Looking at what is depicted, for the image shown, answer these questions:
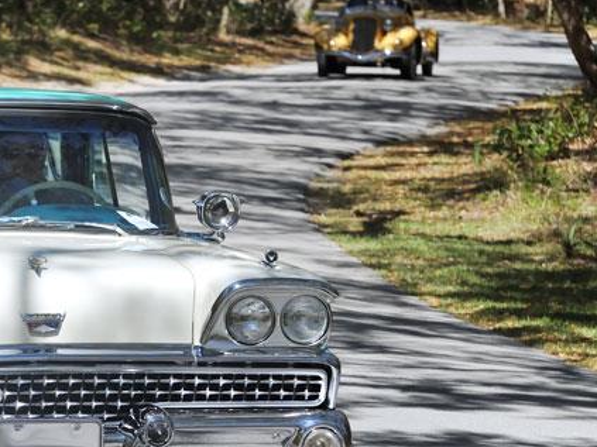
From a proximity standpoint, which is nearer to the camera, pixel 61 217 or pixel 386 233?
pixel 61 217

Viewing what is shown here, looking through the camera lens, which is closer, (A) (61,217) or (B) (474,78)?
(A) (61,217)

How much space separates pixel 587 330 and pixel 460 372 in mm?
2888

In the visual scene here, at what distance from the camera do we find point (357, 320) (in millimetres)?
15408

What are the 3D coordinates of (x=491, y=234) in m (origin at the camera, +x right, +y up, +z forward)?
(1.95, -0.11, 22.16)

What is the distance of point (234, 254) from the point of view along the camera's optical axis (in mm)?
7586

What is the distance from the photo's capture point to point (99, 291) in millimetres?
6881

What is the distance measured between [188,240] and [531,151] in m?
19.7

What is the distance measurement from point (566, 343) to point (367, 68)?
40.1 metres

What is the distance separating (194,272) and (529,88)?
40.2 m

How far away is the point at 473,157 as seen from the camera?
1177 inches

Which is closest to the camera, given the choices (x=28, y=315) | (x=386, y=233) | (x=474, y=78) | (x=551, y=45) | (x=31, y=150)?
(x=28, y=315)

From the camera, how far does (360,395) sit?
39.4ft

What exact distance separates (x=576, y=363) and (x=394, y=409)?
122 inches

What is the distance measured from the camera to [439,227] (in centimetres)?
2286

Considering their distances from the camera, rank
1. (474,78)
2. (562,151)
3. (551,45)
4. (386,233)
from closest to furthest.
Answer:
(386,233), (562,151), (474,78), (551,45)

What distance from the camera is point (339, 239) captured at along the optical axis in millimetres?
21347

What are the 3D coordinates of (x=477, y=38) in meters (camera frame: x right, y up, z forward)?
(6.04, 6.25, 73.81)

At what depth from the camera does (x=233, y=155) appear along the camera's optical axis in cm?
2896

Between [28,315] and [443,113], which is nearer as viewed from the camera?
[28,315]

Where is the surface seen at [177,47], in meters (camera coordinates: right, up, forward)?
(-3.16, 4.60, 56.51)

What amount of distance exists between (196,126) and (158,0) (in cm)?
2506

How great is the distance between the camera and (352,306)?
53.1ft
